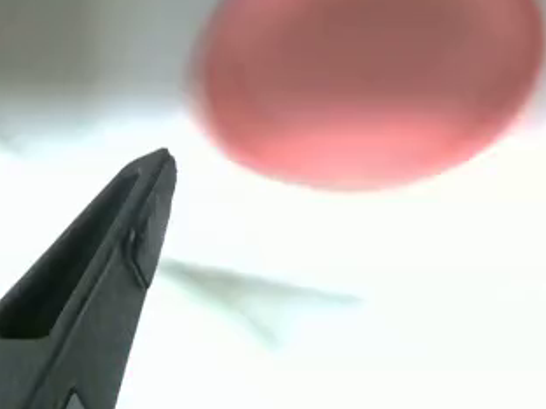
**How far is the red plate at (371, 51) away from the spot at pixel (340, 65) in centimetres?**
1.6 centimeters.

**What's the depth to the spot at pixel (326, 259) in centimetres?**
23.4 centimeters.

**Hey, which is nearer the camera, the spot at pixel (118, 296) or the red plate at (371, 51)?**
The spot at pixel (118, 296).

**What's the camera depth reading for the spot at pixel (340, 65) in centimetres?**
26.9 centimeters.

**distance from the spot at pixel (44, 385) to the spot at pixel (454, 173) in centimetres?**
18.3 centimeters.

